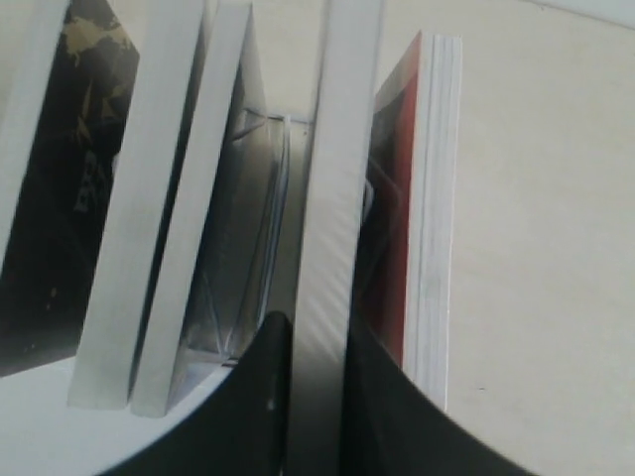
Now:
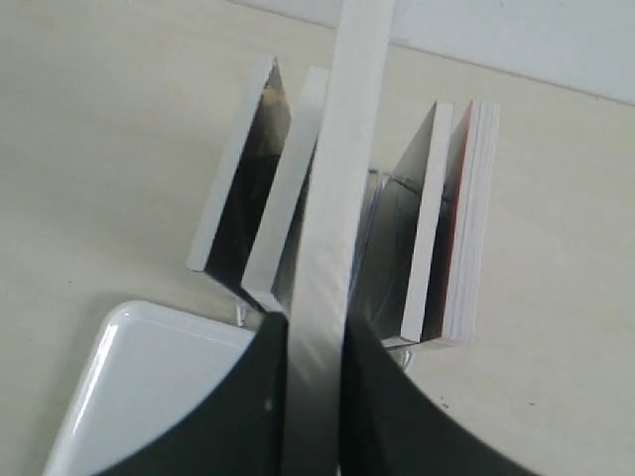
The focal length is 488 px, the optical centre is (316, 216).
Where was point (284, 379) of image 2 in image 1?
on the gripper
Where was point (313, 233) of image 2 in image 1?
moved
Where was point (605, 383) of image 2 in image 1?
[561, 352]
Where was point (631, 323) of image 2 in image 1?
[587, 281]
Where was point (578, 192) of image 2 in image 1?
[527, 130]
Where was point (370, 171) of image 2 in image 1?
[276, 119]
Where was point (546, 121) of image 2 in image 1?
[487, 41]
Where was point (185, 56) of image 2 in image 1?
out of view
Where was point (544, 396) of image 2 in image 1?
[496, 376]
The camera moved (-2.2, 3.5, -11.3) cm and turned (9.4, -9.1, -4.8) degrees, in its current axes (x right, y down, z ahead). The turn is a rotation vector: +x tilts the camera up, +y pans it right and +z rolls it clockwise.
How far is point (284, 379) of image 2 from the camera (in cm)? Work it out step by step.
Same point in image 1: it moves with the camera, so can't triangulate
Estimated depth: about 9.5 cm
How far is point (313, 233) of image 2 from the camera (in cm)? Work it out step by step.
Same point in image 1: it moved, so can't triangulate
Estimated depth: about 9.5 cm
